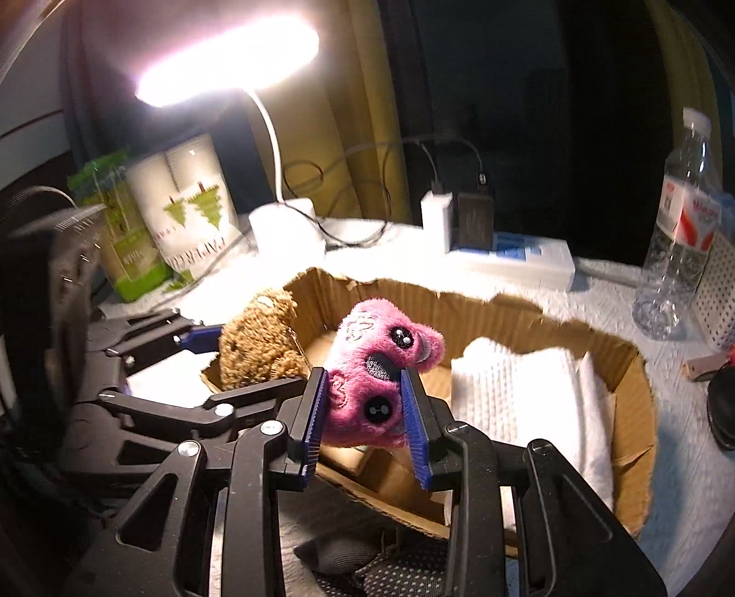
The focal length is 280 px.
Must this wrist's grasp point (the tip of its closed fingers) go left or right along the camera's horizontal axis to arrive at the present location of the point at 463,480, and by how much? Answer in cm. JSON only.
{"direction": "right", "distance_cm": 2.4}

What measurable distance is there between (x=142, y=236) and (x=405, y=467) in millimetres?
477

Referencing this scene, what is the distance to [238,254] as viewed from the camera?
0.406 meters

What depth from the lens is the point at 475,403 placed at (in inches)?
5.18

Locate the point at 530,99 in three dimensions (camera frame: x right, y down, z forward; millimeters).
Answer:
(324, -387, 371)

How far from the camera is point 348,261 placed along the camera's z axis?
36.0cm

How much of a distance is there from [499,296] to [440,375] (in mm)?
79

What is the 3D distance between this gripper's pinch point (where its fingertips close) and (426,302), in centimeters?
8.1

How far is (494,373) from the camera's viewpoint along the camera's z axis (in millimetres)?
142

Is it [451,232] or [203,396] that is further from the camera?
[451,232]

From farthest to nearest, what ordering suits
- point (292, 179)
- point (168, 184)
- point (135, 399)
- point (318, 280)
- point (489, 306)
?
1. point (292, 179)
2. point (168, 184)
3. point (318, 280)
4. point (489, 306)
5. point (135, 399)

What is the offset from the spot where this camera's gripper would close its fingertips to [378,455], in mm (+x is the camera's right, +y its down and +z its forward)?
(9, 65, 36)

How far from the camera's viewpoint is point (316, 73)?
0.359 meters

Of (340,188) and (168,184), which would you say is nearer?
(168,184)

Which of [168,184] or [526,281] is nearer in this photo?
[526,281]

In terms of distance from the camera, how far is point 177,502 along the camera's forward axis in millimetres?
42

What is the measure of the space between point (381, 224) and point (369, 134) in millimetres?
188

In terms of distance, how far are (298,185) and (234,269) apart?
0.204m

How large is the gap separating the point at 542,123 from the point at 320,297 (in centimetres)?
54.0

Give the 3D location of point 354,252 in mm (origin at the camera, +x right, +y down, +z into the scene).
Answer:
(-11, -64, 375)

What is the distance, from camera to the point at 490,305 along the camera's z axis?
16.3 cm

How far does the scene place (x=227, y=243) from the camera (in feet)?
1.235

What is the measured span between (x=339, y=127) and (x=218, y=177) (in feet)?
0.805

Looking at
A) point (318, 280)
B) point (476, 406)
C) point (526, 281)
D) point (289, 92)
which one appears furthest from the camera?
point (289, 92)

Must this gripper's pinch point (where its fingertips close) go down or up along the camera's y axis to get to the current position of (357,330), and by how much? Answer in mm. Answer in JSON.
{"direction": "up", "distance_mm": 22}

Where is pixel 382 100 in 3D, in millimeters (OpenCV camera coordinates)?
(33, -338, 392)

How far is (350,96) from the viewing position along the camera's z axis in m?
0.400
